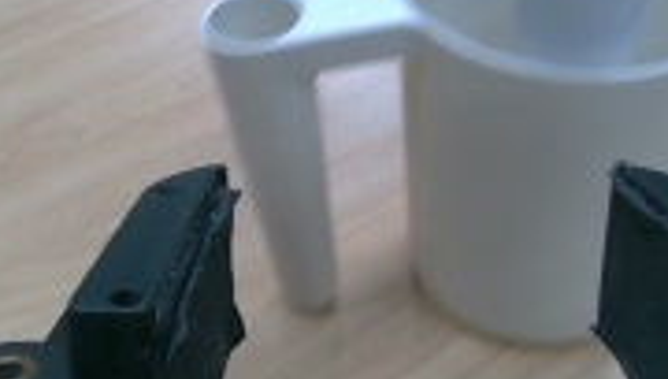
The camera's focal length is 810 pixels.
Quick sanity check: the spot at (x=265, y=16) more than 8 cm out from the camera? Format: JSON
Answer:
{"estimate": true}
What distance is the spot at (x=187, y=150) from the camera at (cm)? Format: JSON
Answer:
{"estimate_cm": 28.5}
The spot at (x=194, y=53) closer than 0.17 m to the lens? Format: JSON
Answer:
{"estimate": false}
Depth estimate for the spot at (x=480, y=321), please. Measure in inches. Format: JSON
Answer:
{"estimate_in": 8.7}
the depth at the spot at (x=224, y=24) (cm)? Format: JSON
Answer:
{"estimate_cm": 16.9}
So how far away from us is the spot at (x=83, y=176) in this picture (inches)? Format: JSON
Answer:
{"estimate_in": 11.0}
